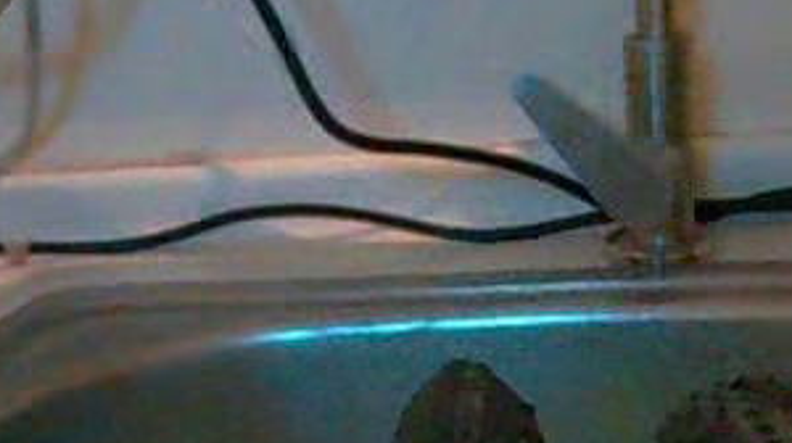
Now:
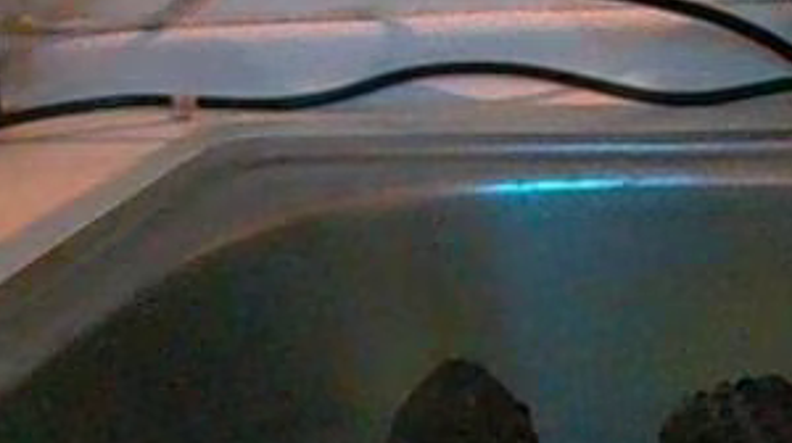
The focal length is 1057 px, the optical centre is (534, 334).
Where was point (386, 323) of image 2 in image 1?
out of view
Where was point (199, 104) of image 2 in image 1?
[32, 250]
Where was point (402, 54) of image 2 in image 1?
[226, 197]
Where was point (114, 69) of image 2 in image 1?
out of view
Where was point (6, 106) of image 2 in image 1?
out of view
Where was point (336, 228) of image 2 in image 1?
[149, 380]
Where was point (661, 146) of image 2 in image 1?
[458, 288]
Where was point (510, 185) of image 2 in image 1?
[316, 332]
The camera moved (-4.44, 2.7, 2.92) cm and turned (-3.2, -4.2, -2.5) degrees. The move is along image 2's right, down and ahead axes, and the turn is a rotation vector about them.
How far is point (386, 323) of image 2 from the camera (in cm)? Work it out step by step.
Same point in image 1: out of view, so can't triangulate
Depth by eye ≈ 38.2 cm
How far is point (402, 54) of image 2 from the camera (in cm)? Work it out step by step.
Same point in image 1: (226, 197)
Lens distortion: small
Corrected for the turn = (226, 197) rotated by (3.2, 4.2, 2.5) degrees = (313, 128)
Parallax in x = 313 - 402 = -89 px
Pixels from centre = 313 - 534 = -221 px
Depth = (focal length × move right - pixels from centre × move ahead) / parallax = (1057 × (-4.44) - (-221) × 2.92) / (-89) = (-4693.08 - (-645.32)) / (-89) = -4047.76 / (-89) = 45.5 cm
